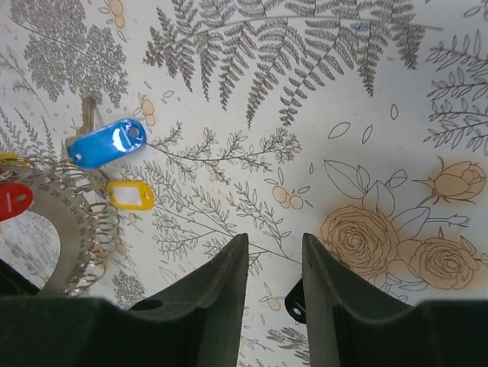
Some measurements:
Question: What's the fingertip-to-target distance if the target is the blue tag at x=115, y=141? Tell me briefly.
Answer: The gap is 0.129 m.

Question: Which direction and how far sideways to align the fingertips with the red tag at x=15, y=196? Tell me briefly.
Answer: 0.143 m to the left or so.

Question: What lateral correction lines the TCP up with the yellow tag at x=127, y=194? Tell me briefly.
Answer: Probably 0.113 m to the left.

Question: Along the line the hand is pointing, how far ahead of the fingertips does the yellow tag at x=127, y=194 lie? Tell me briefly.
Answer: Around 0.086 m forward.

